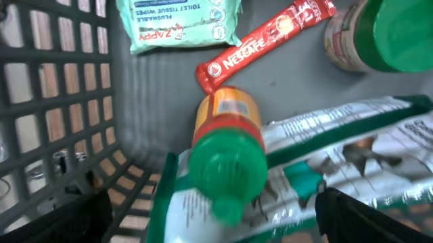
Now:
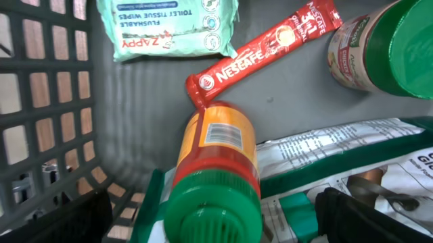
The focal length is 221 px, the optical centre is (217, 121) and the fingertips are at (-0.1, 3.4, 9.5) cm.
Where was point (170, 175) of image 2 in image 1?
[184, 155]
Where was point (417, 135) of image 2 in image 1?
[406, 109]
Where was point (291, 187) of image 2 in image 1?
[293, 157]
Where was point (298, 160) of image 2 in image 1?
[299, 136]
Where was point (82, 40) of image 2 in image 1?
[103, 35]
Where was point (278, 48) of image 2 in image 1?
[278, 36]
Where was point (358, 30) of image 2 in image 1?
[348, 15]
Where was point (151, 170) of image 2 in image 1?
[165, 153]
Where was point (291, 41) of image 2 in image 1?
[290, 29]
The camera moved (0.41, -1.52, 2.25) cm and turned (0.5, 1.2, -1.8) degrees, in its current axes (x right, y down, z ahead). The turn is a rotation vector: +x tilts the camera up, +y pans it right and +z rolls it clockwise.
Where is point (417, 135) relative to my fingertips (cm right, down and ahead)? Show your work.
Match in image 1: (406, 109)
Lens distortion: small
Corrected for the turn = (406, 109) rotated by (-0.5, -1.2, 1.8) degrees = (398, 117)
Parallax in x = 398 - 417 = -19 px
Pixels from centre = 398 - 217 = 181 px
Depth = (focal length * move right - pixels from centre * move ahead) / parallax = (221 * 0.41 - 181 * 2.25) / (-19) = (90.61 - 407.25) / (-19) = -316.64 / (-19) = 16.7 cm
Right of the camera: about 15.4 cm
Down from the camera: about 1.0 cm
From the fingertips = (right, down, depth) - fingertips = (15.4, 1.0, 16.7) - (-0.1, 3.4, 9.5) = (15.5, -2.4, 7.2) cm
Between the fingers? no
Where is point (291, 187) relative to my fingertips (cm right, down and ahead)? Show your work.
Match in image 1: (293, 157)
Lens distortion: small
Corrected for the turn = (293, 157) rotated by (-0.5, -1.2, 1.8) degrees = (287, 161)
Parallax in y = 161 - 187 = -26 px
Pixels from centre = 161 - 121 = 40 px
Depth = (focal length * move down - pixels from centre * move ahead) / parallax = (221 * (-1.52) - 40 * 2.25) / (-26) = (-335.92 - 90) / (-26) = -425.92 / (-26) = 16.4 cm
Right of the camera = (x - centre x) * depth / focal length = (291 - 217) * 16.4 / 221 = 5.5 cm
Down from the camera = (y - centre y) * depth / focal length = (187 - 121) * 16.4 / 221 = 4.9 cm
From the fingertips = (right, down, depth) - fingertips = (5.5, 4.9, 16.4) - (-0.1, 3.4, 9.5) = (5.6, 1.5, 6.9) cm
Between the fingers? no
